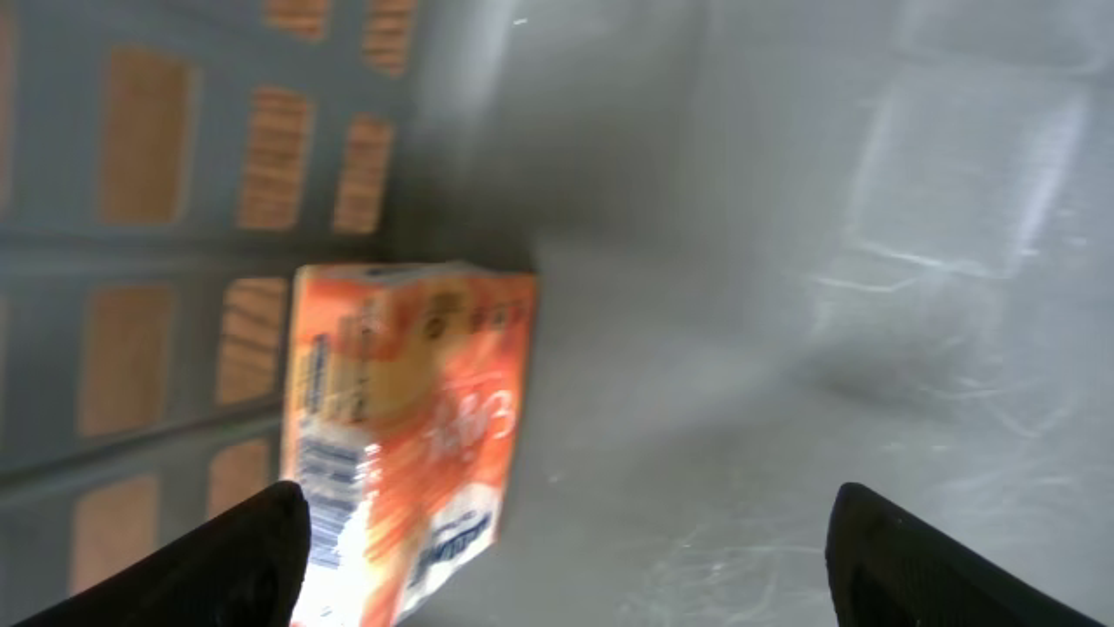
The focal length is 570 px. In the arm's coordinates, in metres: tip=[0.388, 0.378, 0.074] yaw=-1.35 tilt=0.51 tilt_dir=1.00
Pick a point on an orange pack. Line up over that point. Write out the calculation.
Orange pack: pixel (408, 331)
Going straight down, the gripper lands at: (626, 432)
Offset right in the picture ≈ -0.032 m
Offset up in the picture ≈ 0.029 m
Picture right, in the arm's axes = (cos(yaw), sin(yaw)) = (cos(-1.35), sin(-1.35)) = (0.219, -0.976)
Picture up, in the arm's axes = (-sin(yaw), cos(yaw)) = (0.976, 0.219)
Move = offset right × picture right + offset up × picture up = -0.032 × (0.219, -0.976) + 0.029 × (0.976, 0.219) = (0.021, 0.038) m
Target = tip + move = (0.388, 0.378) + (0.021, 0.038) = (0.409, 0.416) m
Length of the move = √(0.021² + 0.038²) = 0.043 m
Already lined up (within 0.02 m)? 0.043 ≥ 0.02, so no
